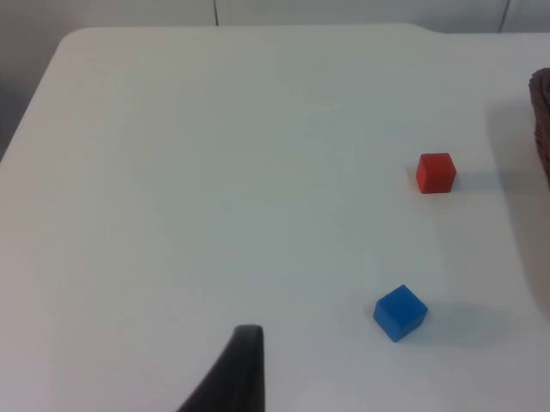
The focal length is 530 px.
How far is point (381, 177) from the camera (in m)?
0.552
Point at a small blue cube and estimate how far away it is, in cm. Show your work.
Position in the image: (400, 312)
Edge pixels: (381, 326), (417, 298)
Apparent size = √((417 - 381)² + (326 - 298)²) = 46 px
Real size ≈ 3.7 cm
Depth = focal length × real size / apparent size = 530 × 3.7 / 46 = 42.6 cm
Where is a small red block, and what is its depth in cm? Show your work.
Position in the image: (436, 172)
Edge pixels: (416, 174), (455, 172)
Apparent size = √((455 - 416)² + (174 - 172)²) = 39 px
Real size ≈ 3.8 cm
Depth = focal length × real size / apparent size = 530 × 3.8 / 39 = 51.6 cm
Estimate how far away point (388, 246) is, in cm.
49.4
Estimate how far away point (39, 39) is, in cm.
77.3
